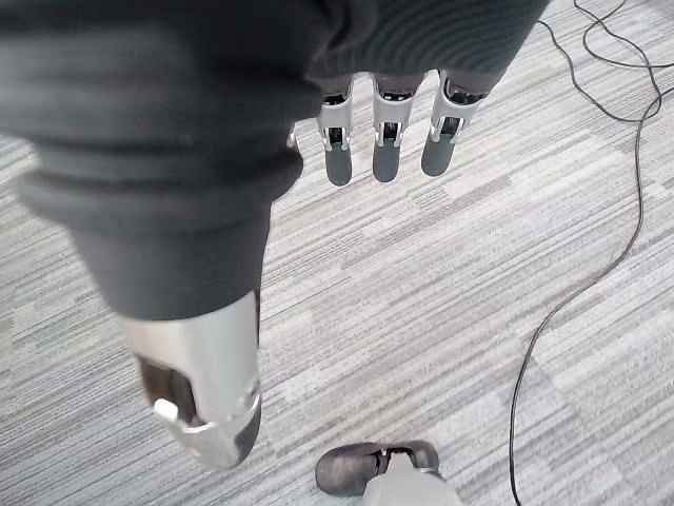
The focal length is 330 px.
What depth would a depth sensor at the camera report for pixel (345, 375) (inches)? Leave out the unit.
23.9
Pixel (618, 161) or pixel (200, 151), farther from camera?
pixel (618, 161)
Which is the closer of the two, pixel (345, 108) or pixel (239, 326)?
pixel (239, 326)
